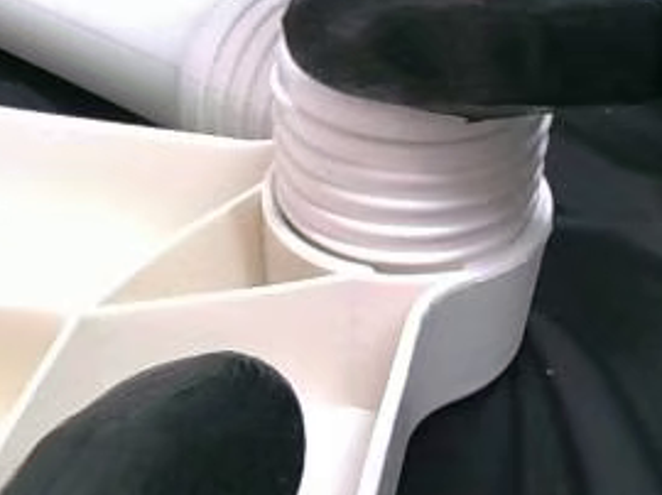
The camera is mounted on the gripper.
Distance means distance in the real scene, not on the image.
A straight line from the spot at pixel column 403, row 287 to the spot at pixel column 528, row 86 would be 1.8 inches long.
A straight line from the spot at pixel column 435, row 109 to the spot at pixel column 216, row 432 would be 3.3 inches long.
A straight line from the spot at pixel column 94, row 55 to the spot at pixel column 447, row 234 would be 4.9 inches long.
The spot at pixel column 447, row 234 sits 6.8 inches from the camera.
Between the spot at pixel column 403, row 287 and the spot at pixel column 216, row 432, the one lying at greater depth is the spot at pixel column 403, row 287.
Of the spot at pixel column 528, row 86 and the spot at pixel column 94, row 55, the camera is farther from the spot at pixel column 94, row 55.
